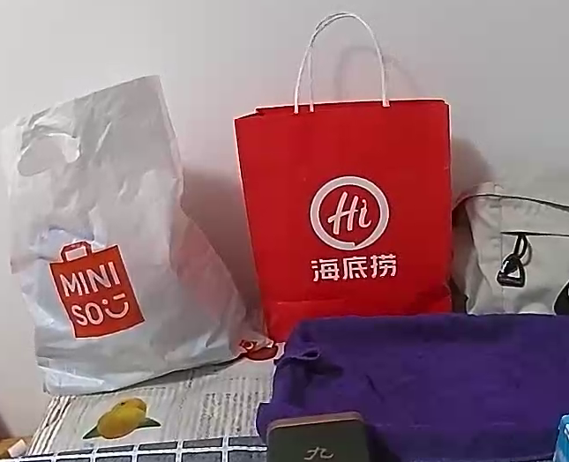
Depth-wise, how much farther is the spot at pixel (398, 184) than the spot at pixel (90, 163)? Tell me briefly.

Something like 82mm.

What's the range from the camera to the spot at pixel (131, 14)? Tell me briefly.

Roughly 666mm.

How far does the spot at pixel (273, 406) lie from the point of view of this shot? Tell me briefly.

About 441mm from the camera.

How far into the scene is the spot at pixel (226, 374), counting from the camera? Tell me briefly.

The spot at pixel (226, 374) sits about 598mm away.

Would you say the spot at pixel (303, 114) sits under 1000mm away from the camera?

yes

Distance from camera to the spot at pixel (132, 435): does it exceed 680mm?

no

